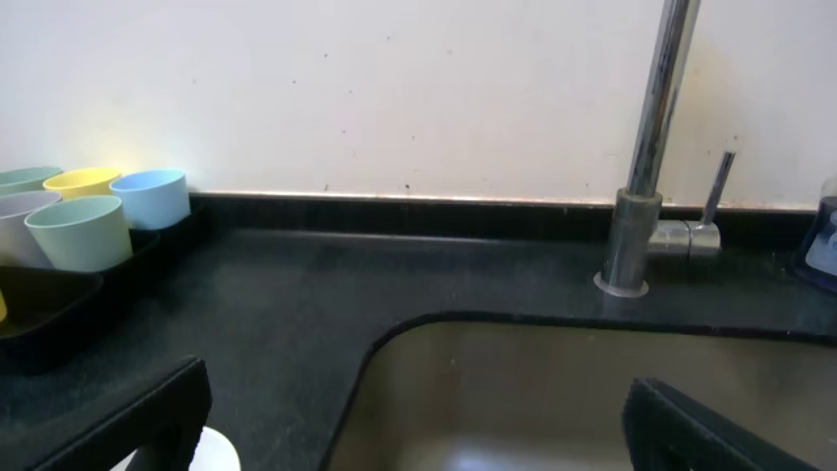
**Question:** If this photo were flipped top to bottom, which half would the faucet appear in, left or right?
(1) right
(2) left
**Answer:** 1

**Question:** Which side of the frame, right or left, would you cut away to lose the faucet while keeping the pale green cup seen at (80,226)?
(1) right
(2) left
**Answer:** 1

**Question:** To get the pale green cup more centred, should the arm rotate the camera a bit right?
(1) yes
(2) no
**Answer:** 2

